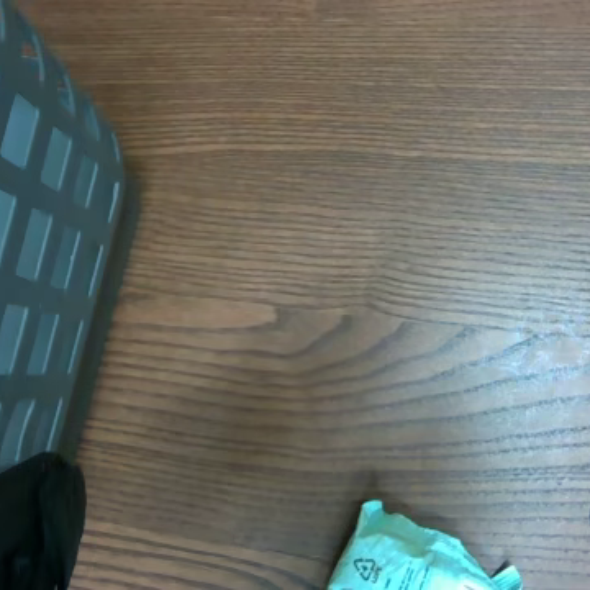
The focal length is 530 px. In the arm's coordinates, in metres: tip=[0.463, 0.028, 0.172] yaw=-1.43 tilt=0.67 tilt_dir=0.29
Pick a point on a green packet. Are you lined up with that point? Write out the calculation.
Green packet: pixel (400, 556)
Going straight down, the gripper lands at: (373, 434)
Offset right in the image ≈ 0.012 m
Offset up in the image ≈ -0.049 m
Image right, in the arm's axes = (cos(yaw), sin(yaw)) = (cos(-1.43), sin(-1.43)) = (0.140, -0.990)
Image up, in the arm's axes = (-sin(yaw), cos(yaw)) = (0.990, 0.140)
Move = offset right × image right + offset up × image up = 0.012 × (0.140, -0.990) + (-0.049) × (0.990, 0.140) = (-0.047, -0.019) m
Target = tip + move = (0.463, 0.028) + (-0.047, -0.019) = (0.416, 0.009) m
Length of the move = √((-0.047)² + (-0.019)²) = 0.051 m
Lined up (within 0.02 m)? 0.051 ≥ 0.02, so no
